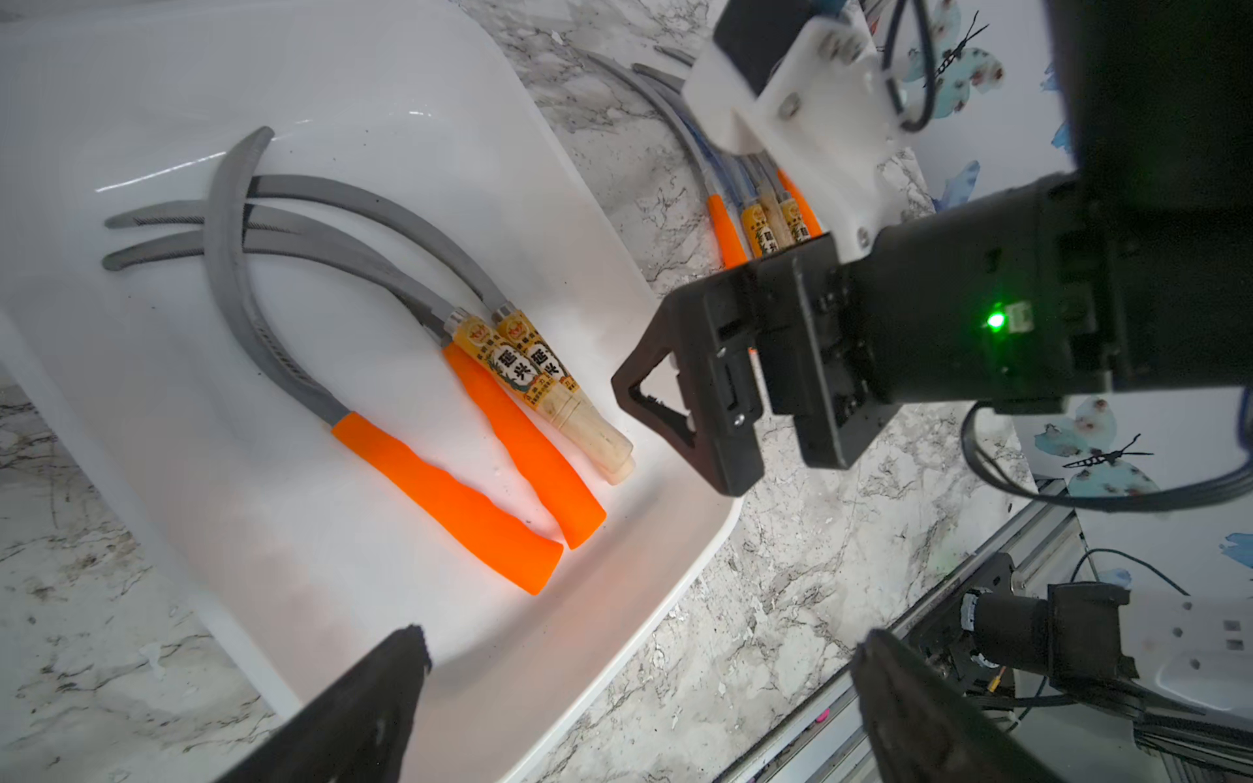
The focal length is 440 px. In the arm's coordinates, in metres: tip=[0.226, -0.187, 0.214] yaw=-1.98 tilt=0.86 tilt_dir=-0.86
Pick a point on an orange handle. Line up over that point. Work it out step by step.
Orange handle: at (498, 539)
Where the gripper would land: (481, 573)
Error right in the image ~ 0.005 m
Error up in the image ~ 0.019 m
Image right, in the arm's axes = (cos(yaw), sin(yaw)) = (cos(-1.98), sin(-1.98)) = (-0.398, -0.917)
Image up, in the arm's axes = (-sin(yaw), cos(yaw)) = (0.917, -0.398)
Move = error right * image right + error up * image up = 0.005 * (-0.398, -0.917) + 0.019 * (0.917, -0.398) = (0.015, -0.012) m
Target = tip + move = (0.226, -0.187) + (0.015, -0.012) = (0.241, -0.199) m
Length of the move = sqrt(0.015**2 + (-0.012)**2) = 0.019 m
Lined up to begin with (within 0.02 m)? 0.019 < 0.02, so yes
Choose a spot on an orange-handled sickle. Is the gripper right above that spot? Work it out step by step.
Orange-handled sickle: at (724, 230)
Where the gripper would land: (481, 573)
Error right in the image ~ 0.193 m
Error up in the image ~ 0.279 m
Image right, in the arm's axes = (cos(yaw), sin(yaw)) = (cos(-1.98), sin(-1.98)) = (-0.398, -0.917)
Image up, in the arm's axes = (-sin(yaw), cos(yaw)) = (0.917, -0.398)
Move = error right * image right + error up * image up = 0.193 * (-0.398, -0.917) + 0.279 * (0.917, -0.398) = (0.179, -0.288) m
Target = tip + move = (0.226, -0.187) + (0.179, -0.288) = (0.405, -0.475) m
Length of the move = sqrt(0.179**2 + (-0.288)**2) = 0.339 m
Lined up (within 0.02 m)? 0.339 >= 0.02, so no
